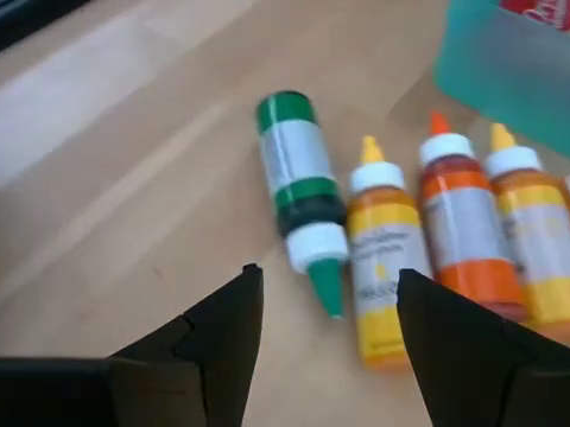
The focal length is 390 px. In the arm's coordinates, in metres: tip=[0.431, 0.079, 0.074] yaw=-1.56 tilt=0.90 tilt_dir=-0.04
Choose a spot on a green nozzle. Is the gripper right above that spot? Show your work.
Green nozzle: at (325, 274)
Going straight down, the gripper lands at: (305, 350)
Gap right in the image ≈ 0.007 m
Gap up in the image ≈ 0.027 m
Image right, in the arm's axes = (cos(yaw), sin(yaw)) = (cos(-1.56), sin(-1.56)) = (0.011, -1.000)
Image up, in the arm's axes = (-sin(yaw), cos(yaw)) = (1.000, 0.011)
Move = gap right × image right + gap up × image up = 0.007 × (0.011, -1.000) + 0.027 × (1.000, 0.011) = (0.027, -0.007) m
Goal = tip + move = (0.431, 0.079) + (0.027, -0.007) = (0.458, 0.072) m
Length of the move = √(0.027² + (-0.007)²) = 0.028 m
Lined up (within 0.02 m)? 0.028 ≥ 0.02, so no
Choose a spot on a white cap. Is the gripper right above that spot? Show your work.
White cap: at (447, 144)
Going straight down, the gripper lands at: (305, 350)
Gap right in the image ≈ 0.072 m
Gap up in the image ≈ 0.096 m
Image right, in the arm's axes = (cos(yaw), sin(yaw)) = (cos(-1.56), sin(-1.56)) = (0.011, -1.000)
Image up, in the arm's axes = (-sin(yaw), cos(yaw)) = (1.000, 0.011)
Move = gap right × image right + gap up × image up = 0.072 × (0.011, -1.000) + 0.096 × (1.000, 0.011) = (0.097, -0.071) m
Goal = tip + move = (0.431, 0.079) + (0.097, -0.071) = (0.528, 0.008) m
Length of the move = √(0.097² + (-0.071)²) = 0.120 m
Lined up (within 0.02 m)? 0.120 ≥ 0.02, so no
